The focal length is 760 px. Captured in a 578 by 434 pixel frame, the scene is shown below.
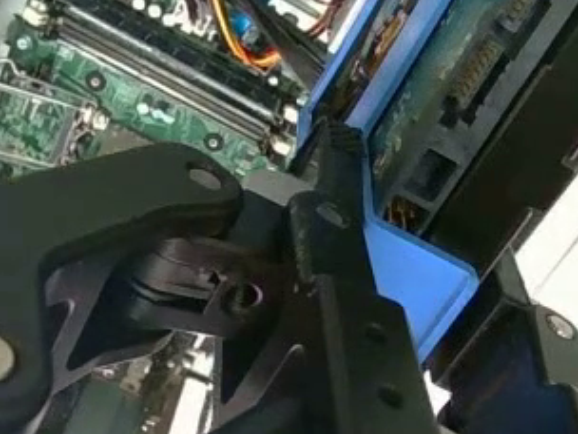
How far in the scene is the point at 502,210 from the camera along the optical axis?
0.416ft

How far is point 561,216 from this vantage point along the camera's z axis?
18.88 inches

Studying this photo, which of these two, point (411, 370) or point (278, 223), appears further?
point (278, 223)

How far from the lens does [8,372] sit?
0.225 ft

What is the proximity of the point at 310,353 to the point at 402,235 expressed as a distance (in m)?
0.04

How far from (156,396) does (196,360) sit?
4.0cm

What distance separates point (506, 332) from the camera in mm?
121

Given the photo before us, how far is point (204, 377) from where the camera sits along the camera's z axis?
1.761 ft

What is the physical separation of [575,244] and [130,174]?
1.445ft

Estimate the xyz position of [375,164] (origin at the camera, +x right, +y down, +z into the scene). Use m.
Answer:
(0.017, -0.010, 0.144)

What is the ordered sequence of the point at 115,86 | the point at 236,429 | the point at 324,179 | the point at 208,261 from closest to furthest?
1. the point at 236,429
2. the point at 208,261
3. the point at 324,179
4. the point at 115,86

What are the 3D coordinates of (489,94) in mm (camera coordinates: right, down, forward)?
(33, -20, 122)

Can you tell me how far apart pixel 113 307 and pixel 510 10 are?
0.246 ft

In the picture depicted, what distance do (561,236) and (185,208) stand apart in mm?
431

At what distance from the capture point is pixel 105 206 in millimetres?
95

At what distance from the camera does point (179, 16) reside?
0.40 meters

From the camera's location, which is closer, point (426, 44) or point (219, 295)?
point (219, 295)

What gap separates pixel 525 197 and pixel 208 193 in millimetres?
54

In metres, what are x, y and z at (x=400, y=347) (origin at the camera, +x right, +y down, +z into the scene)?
(0.013, 0.015, 0.087)

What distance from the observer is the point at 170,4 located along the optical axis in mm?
419

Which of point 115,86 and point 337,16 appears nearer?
point 337,16

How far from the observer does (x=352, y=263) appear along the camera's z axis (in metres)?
0.10

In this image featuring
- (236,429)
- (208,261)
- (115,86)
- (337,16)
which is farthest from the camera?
(115,86)
